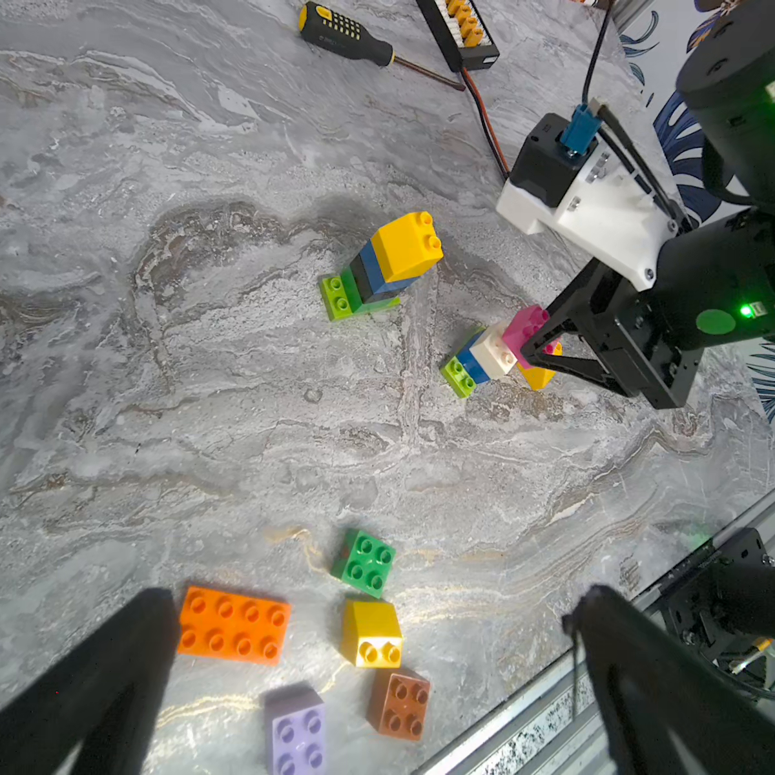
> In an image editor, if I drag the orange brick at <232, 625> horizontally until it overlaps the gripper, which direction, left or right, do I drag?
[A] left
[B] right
B
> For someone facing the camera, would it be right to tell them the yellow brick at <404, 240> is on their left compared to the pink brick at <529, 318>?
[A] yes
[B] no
B
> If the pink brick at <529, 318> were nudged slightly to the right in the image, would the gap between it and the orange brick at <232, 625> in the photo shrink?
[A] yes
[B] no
B
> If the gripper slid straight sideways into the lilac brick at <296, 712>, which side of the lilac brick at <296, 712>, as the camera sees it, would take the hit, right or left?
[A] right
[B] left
A
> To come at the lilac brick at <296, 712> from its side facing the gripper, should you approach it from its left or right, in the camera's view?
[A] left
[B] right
B
